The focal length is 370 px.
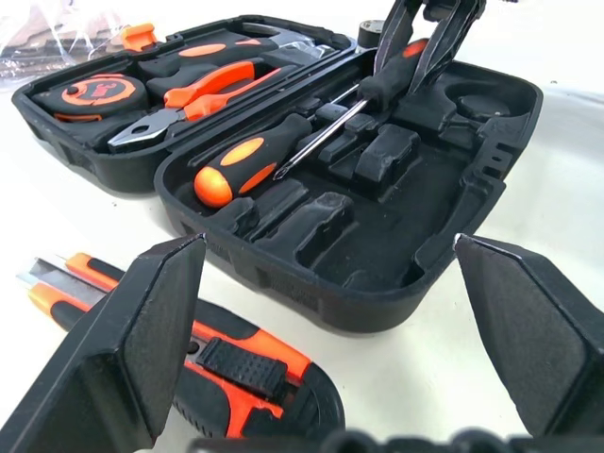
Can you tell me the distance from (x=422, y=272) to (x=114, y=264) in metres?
0.141

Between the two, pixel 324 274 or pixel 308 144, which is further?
pixel 308 144

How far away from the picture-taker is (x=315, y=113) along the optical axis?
9.35 inches

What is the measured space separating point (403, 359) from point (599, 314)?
0.274 ft

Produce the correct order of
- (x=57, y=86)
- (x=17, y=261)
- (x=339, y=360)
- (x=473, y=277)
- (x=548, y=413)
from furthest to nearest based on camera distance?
1. (x=57, y=86)
2. (x=17, y=261)
3. (x=339, y=360)
4. (x=473, y=277)
5. (x=548, y=413)

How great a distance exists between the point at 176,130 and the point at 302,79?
0.345ft

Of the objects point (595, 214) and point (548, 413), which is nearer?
point (548, 413)

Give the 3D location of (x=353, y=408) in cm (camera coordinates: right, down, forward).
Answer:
(1.8, 6.2, 12.6)

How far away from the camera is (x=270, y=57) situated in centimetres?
30.7

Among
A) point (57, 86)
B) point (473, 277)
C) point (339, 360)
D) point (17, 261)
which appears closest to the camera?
point (473, 277)

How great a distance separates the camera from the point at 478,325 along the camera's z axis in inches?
3.59

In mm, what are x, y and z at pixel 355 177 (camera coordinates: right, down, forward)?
(29, -27, 203)

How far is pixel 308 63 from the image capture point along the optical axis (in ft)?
0.959

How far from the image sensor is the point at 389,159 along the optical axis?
0.200 meters

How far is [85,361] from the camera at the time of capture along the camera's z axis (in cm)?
5.6

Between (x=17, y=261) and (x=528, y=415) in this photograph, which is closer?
(x=528, y=415)

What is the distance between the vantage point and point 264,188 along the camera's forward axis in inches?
7.96

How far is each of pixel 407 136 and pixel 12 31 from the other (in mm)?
341

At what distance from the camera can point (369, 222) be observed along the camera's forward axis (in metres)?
0.192

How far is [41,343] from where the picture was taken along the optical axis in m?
0.147

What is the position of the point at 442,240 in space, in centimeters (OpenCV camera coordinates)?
(5.8, 0.6, 15.4)

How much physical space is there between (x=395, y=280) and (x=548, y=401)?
0.324ft

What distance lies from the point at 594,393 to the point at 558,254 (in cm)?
14.0
